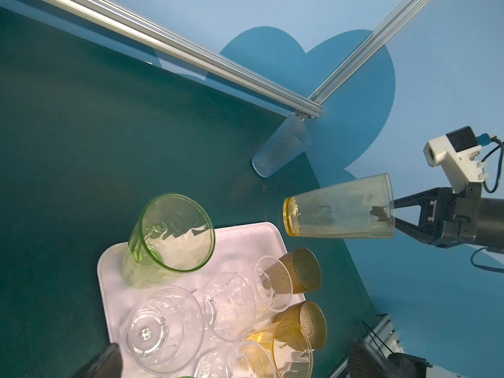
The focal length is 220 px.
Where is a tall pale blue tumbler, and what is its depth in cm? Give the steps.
Location: (290, 141)
Endpoints: (270, 137), (292, 159)
Span in pixels = sqrt((292 - 270)^2 + (159 - 137)^2) = 31 px
True span: about 7.2 cm
Distance from the camera = focal length * true span / span in pixels = 220 * 7.2 / 31 = 51.1 cm
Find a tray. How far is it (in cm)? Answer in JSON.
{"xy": [245, 242], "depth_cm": 46.6}
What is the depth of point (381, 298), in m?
0.710
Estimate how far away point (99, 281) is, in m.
0.285
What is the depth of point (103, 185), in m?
0.338
